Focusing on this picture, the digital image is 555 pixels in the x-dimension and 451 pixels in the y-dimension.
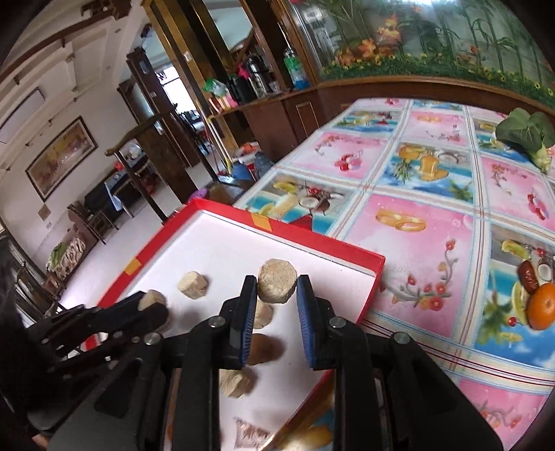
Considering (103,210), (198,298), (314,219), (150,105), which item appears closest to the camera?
(198,298)

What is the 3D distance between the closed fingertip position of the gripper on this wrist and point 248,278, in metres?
0.022

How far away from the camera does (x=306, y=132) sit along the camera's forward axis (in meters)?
1.314

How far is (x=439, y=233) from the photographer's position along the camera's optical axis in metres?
0.149

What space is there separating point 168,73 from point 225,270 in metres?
5.298

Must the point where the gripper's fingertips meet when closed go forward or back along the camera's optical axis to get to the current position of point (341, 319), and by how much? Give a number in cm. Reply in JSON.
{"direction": "back", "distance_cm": 5.1}

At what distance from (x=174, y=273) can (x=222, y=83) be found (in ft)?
5.855

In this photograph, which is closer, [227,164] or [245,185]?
[245,185]

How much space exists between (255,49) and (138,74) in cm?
228.9

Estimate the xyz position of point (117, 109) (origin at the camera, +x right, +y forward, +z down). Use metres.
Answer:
(-3.339, 3.056, -2.520)

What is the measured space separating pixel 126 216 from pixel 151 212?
920 mm

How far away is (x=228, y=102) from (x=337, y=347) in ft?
5.903

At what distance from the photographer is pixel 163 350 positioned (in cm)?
6.2

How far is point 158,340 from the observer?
0.064 meters

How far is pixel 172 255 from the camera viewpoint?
0.249 metres

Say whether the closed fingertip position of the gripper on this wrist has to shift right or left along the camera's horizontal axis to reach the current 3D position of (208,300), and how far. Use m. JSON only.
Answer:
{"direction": "left", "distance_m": 0.061}

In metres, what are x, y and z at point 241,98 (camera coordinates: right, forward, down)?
(-0.241, 1.344, -0.956)

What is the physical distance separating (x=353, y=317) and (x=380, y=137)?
0.297m

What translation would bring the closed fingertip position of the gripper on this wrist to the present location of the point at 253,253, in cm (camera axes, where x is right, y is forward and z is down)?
(-2.2, 7.6, -1.2)

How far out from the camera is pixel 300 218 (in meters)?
0.233

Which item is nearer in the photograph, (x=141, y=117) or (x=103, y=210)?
(x=103, y=210)

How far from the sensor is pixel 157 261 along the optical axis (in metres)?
0.251

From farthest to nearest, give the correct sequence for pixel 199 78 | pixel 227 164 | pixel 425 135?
pixel 227 164, pixel 199 78, pixel 425 135

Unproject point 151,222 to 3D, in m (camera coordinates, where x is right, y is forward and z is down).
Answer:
(-1.558, 2.378, -0.085)

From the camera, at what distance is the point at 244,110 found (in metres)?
1.406

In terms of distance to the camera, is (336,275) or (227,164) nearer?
(336,275)

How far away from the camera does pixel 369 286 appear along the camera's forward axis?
14.2 centimetres
